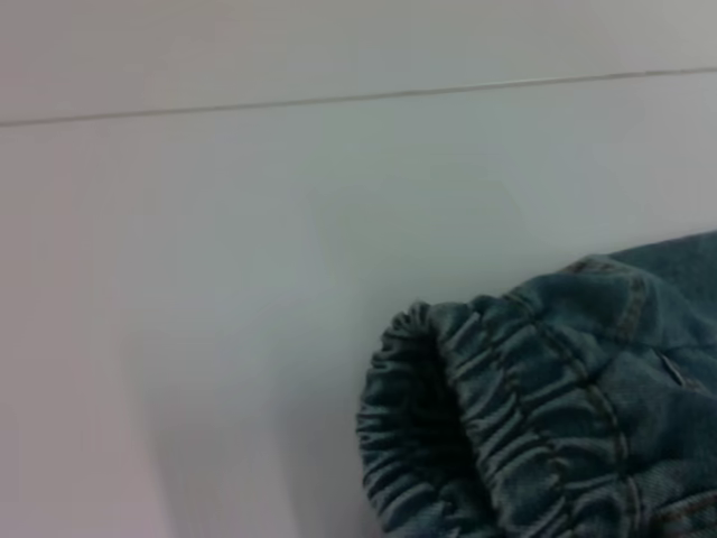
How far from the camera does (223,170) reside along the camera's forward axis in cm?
31.6

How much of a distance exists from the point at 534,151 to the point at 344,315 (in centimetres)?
15.6

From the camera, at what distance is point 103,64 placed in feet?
1.146

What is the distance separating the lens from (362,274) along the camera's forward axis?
29.1 cm

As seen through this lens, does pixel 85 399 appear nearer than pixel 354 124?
Yes

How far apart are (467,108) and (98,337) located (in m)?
0.232

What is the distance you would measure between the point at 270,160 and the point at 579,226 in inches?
6.03

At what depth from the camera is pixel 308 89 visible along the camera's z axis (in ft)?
1.196

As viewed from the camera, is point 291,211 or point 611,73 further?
point 611,73

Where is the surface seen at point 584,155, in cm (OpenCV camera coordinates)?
(12.5, -6.3, 36.9)

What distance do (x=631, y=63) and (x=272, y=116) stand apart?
0.805 feet

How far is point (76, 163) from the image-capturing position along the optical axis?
30.8cm

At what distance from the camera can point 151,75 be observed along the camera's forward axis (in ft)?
1.150

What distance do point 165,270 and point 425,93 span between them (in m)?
0.185

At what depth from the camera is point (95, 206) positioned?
0.957ft

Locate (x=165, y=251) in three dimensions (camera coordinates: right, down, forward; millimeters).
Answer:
(-76, -8, 281)

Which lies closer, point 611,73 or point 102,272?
point 102,272

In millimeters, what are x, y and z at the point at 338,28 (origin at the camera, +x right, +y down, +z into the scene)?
(-7, -145, 408)

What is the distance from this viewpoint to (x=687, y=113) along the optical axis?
1.362ft

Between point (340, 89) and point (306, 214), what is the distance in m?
0.097

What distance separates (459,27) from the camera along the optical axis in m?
0.434
